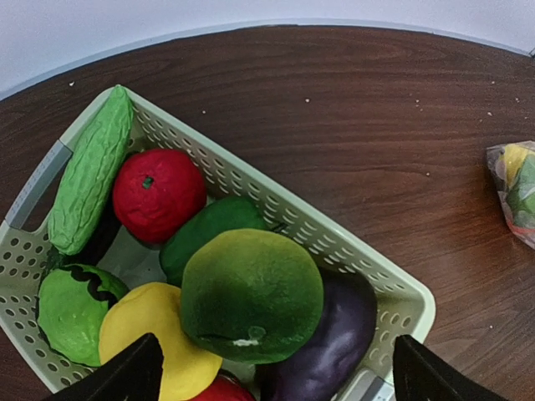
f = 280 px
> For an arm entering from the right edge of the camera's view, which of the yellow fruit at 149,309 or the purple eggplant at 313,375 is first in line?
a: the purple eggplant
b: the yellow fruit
a: the purple eggplant
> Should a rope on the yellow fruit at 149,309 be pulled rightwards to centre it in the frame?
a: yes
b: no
a: yes
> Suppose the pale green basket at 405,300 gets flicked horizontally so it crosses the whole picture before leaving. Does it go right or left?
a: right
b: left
b: left
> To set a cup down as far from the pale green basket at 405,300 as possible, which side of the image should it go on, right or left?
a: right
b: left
b: left
